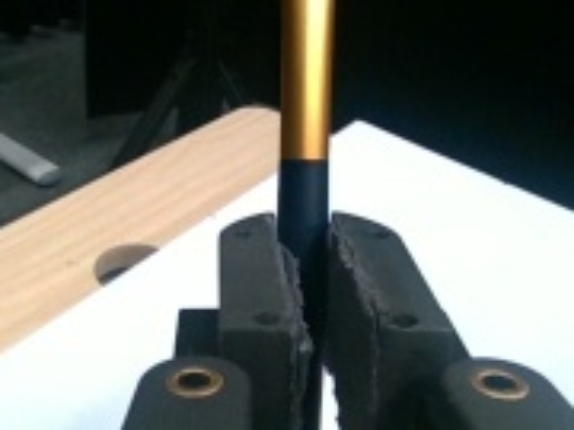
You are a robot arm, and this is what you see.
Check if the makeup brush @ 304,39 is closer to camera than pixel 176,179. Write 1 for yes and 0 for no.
1
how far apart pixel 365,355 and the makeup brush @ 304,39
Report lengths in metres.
The distance is about 0.042 m.
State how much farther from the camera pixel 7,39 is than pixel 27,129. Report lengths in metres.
Depth difference is 0.445 m.
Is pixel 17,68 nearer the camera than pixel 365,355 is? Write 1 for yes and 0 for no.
0
